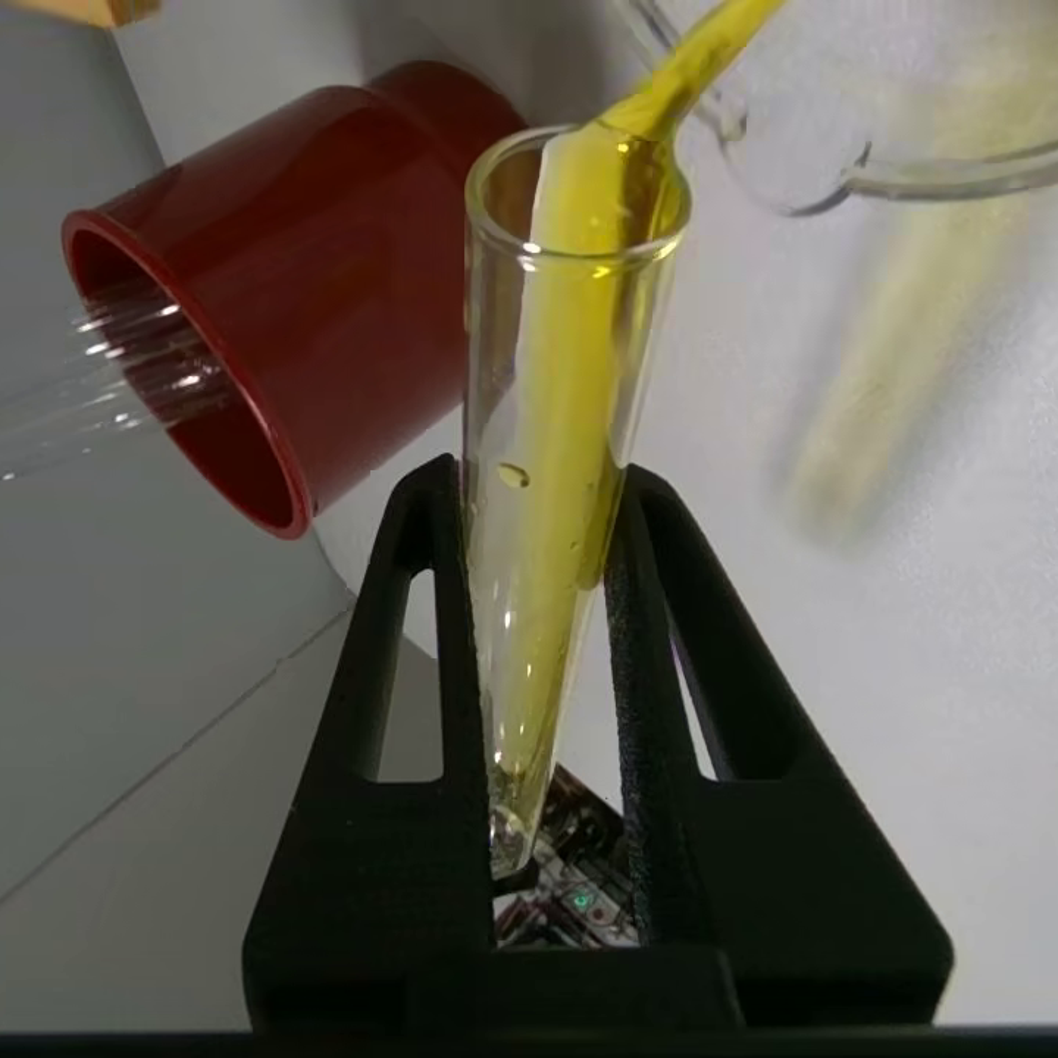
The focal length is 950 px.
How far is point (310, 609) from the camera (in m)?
0.594
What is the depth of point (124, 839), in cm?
56.7
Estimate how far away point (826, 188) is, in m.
0.119
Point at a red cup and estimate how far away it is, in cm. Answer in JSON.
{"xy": [291, 232], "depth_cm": 18.3}
